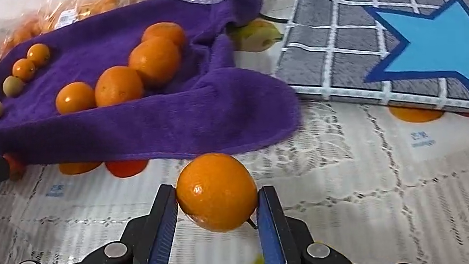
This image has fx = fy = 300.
Across the image, toward the blue star, which way does the purple towel at [215, 106] need to go? Left or right?
a. right
b. left
a
hey, in this photo is the blue star on the left or right side of the orange at [215, 187]?
a. left
b. right
b
Check this for me: is the orange at [215, 187] narrower than 0.56 in?
a. Yes
b. No
b
Camera-relative depth: does the orange at [215, 187] move closer or farther to get to the purple towel at [215, 106]?
a. closer
b. farther
b
does moving the orange at [215, 187] to the blue star mean bringing it closer to the camera or farther from the camera?
a. farther
b. closer
a
Is the purple towel at [215, 106] located up or down from the blue star, as seen in the picture?
a. down
b. up
a
Which direction in the image, down or up, should the blue star be moved toward the orange at [215, 187]?
a. up
b. down
b
